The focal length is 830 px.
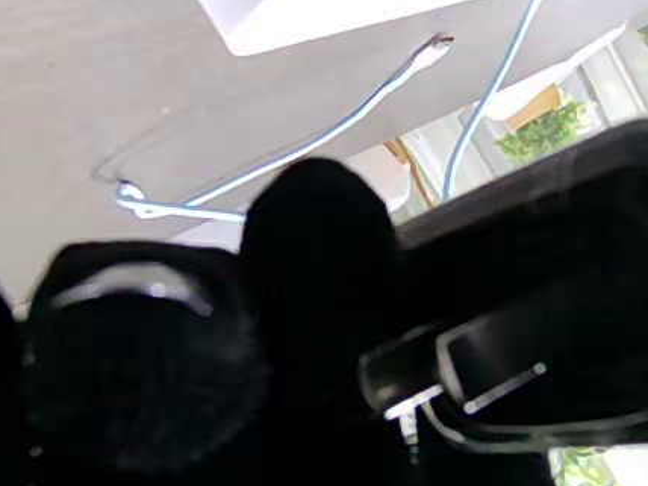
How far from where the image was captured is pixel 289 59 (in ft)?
0.986

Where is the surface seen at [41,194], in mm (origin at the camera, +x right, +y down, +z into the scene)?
(-98, -17, 282)

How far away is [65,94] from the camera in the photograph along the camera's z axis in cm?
20.7

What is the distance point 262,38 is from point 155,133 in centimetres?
15.5

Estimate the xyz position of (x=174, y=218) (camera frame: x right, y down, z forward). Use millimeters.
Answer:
(-92, -14, 503)

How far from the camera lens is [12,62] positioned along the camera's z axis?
17.1 centimetres

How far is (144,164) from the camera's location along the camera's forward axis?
325 millimetres

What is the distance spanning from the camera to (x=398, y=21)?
340 millimetres

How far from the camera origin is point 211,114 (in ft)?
1.008

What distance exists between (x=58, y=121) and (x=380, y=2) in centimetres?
10.2

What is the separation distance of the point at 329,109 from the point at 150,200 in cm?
10.6

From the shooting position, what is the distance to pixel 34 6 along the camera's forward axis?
15.4cm

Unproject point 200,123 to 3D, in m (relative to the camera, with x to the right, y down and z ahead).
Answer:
(-0.047, -0.044, 0.313)

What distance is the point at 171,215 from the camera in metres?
0.481

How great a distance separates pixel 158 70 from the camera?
229 mm
